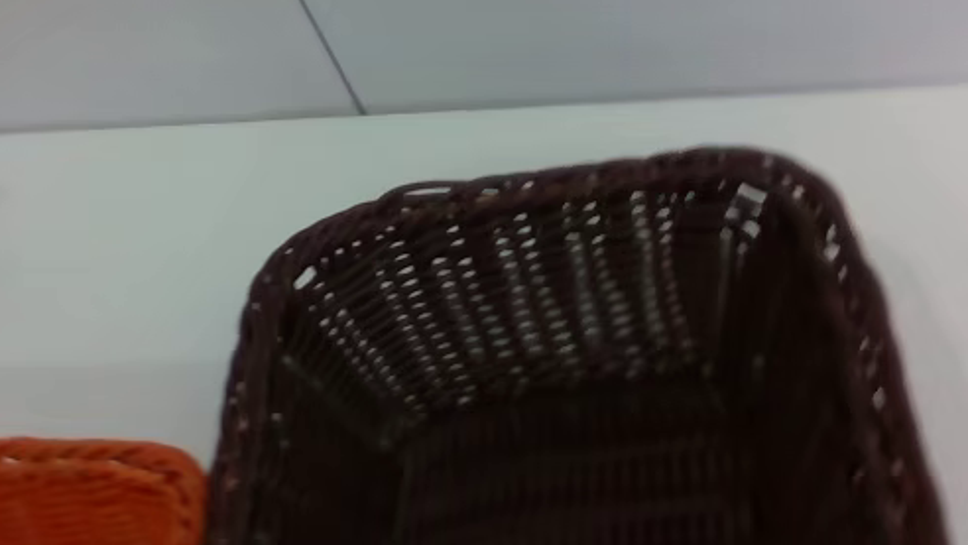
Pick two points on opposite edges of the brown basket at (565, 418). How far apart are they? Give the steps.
True size ≈ 20.4 cm
Opposite edges: (227, 407), (907, 407)
Apparent size = 907 - 227 = 680 px
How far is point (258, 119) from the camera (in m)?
0.657
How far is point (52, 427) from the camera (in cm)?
56.1
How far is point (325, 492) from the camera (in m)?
0.410
